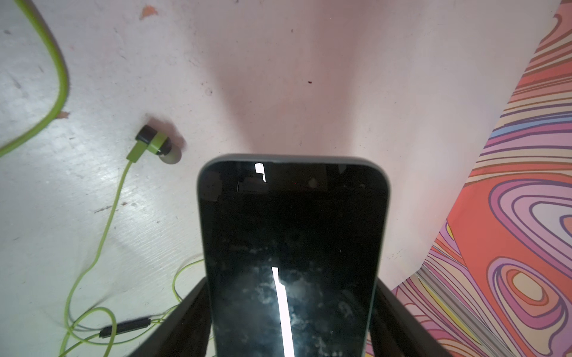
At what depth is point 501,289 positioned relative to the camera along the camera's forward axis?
502 mm

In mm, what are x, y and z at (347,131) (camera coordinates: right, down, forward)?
(56, -38, 185)

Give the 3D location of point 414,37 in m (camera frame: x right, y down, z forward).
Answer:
(0.104, -0.105, 0.162)

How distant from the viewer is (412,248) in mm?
510

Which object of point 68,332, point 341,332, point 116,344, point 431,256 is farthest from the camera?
point 431,256

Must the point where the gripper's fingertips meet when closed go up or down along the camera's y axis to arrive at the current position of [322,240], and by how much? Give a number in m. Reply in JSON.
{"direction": "up", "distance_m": 0.027}

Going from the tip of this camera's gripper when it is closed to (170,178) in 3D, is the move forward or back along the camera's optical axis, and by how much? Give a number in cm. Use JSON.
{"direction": "forward", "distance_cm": 4.1}

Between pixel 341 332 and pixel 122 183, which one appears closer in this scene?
pixel 341 332

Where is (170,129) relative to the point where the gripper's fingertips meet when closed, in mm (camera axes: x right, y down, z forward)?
(-69, -76, 24)

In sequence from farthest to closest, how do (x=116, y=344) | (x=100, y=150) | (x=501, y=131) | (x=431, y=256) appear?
(x=431, y=256) → (x=501, y=131) → (x=116, y=344) → (x=100, y=150)

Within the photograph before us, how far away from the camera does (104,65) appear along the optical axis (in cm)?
9.3

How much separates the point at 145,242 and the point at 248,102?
0.13 meters

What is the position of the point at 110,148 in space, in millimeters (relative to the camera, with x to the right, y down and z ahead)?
(-98, -14, 111)

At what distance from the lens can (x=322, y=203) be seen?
76 mm

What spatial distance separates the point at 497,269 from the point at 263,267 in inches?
27.05

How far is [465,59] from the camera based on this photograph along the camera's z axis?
20.6 cm

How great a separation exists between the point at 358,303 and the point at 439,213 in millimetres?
489

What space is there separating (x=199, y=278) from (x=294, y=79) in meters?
0.20

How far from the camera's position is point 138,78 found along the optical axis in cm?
10.0

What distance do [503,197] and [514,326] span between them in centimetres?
36.7

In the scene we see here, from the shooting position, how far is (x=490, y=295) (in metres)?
0.54

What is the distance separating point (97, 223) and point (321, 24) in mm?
187

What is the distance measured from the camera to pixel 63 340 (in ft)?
0.55

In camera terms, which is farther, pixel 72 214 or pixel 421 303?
pixel 421 303

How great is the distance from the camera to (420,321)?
653 millimetres

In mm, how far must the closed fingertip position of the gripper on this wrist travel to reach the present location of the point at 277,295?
11

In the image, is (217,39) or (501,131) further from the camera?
(501,131)
